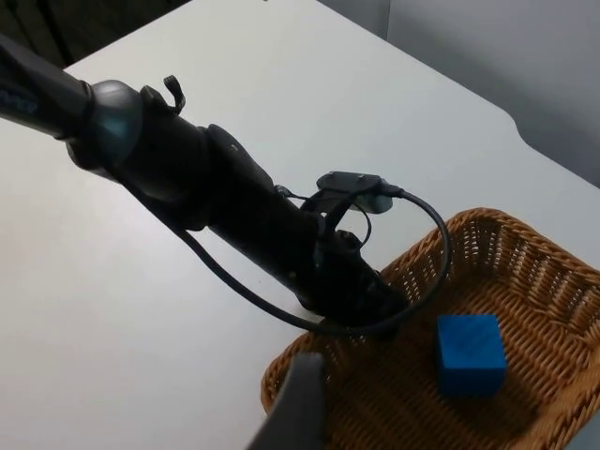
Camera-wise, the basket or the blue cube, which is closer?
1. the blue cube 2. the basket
1
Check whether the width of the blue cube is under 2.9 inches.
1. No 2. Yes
2
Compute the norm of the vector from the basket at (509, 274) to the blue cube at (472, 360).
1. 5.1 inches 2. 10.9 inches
1
